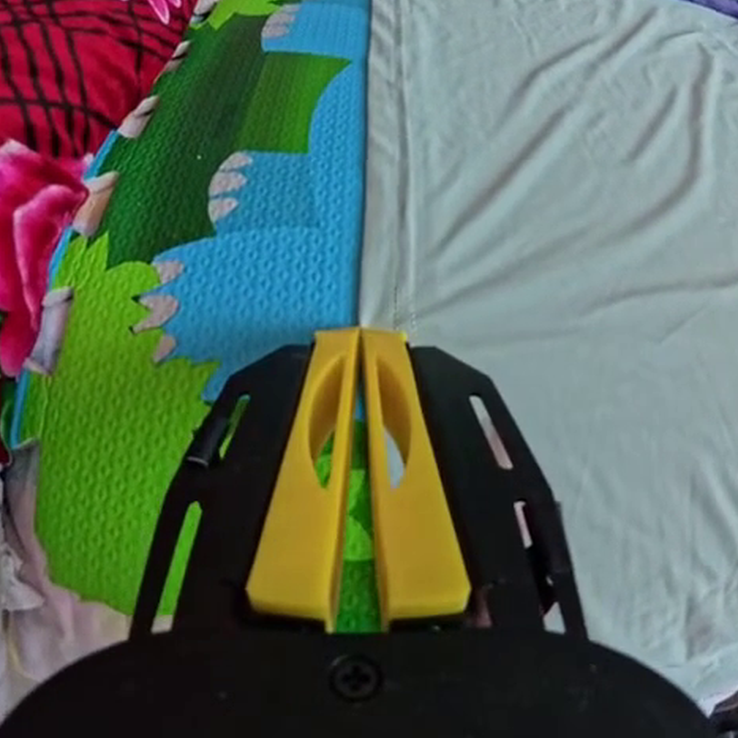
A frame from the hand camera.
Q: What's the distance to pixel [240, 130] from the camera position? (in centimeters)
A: 27.1cm or so.
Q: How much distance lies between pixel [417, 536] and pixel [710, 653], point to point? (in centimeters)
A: Approximately 25.9cm.
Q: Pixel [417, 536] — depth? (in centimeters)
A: Estimated at 7.3cm.
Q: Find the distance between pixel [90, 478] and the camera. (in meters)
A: Roughly 0.202m from the viewpoint.
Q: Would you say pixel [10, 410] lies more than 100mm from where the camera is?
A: yes
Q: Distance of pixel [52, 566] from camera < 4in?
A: no
